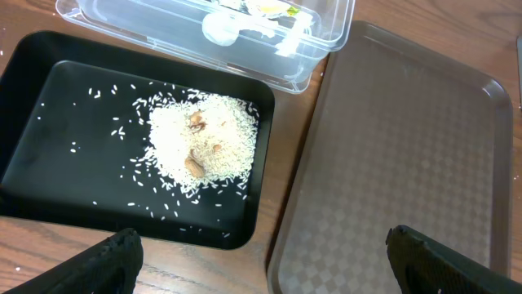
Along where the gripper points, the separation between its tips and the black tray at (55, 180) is 16.2 centimetres.
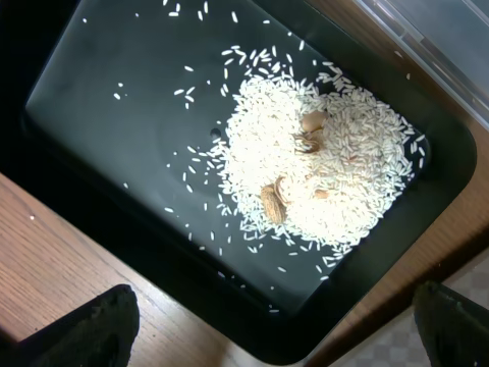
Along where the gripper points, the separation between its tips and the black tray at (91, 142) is 15.6 centimetres.
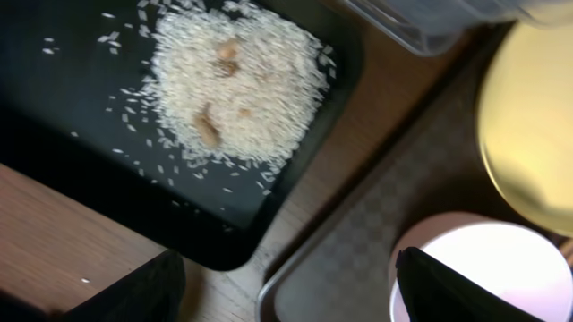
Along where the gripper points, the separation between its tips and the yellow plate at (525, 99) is 13.5 centimetres.
